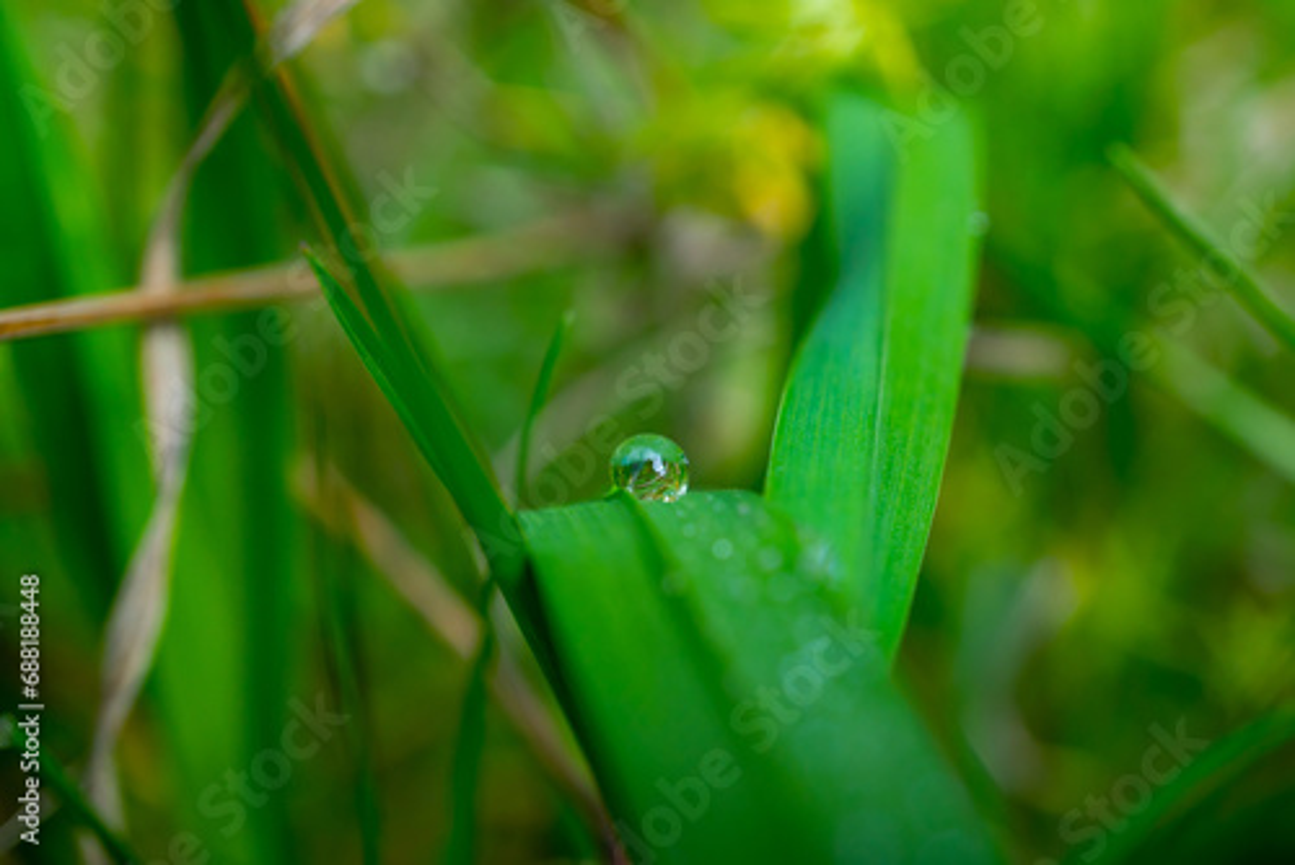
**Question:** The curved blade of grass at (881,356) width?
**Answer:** 0.6 centimeters.

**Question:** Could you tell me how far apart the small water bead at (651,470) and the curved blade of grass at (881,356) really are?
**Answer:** 1.0 centimeters.

